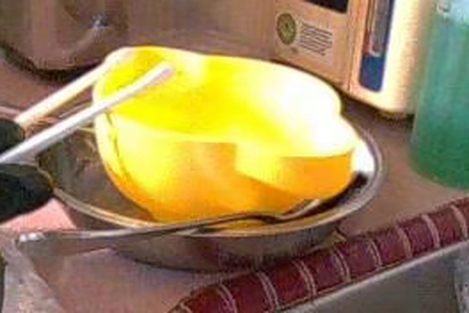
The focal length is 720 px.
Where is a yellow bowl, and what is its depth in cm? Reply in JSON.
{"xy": [251, 111], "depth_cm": 34.9}
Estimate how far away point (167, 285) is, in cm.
28.4
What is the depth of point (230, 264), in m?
0.286
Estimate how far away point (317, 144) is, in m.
0.288
